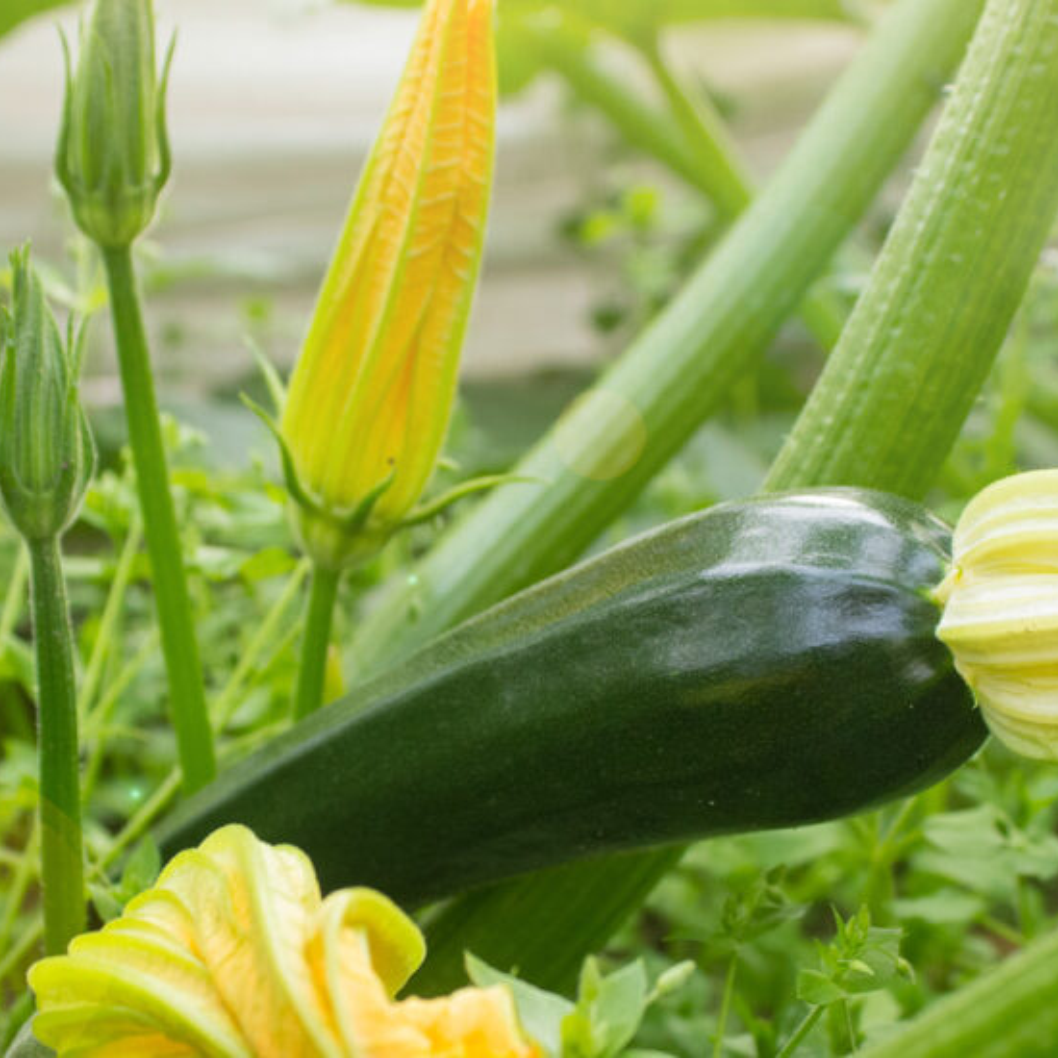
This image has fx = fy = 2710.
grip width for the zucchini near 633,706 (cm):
5.7
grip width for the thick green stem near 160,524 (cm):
0.6
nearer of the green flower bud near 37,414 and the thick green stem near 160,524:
green flower bud
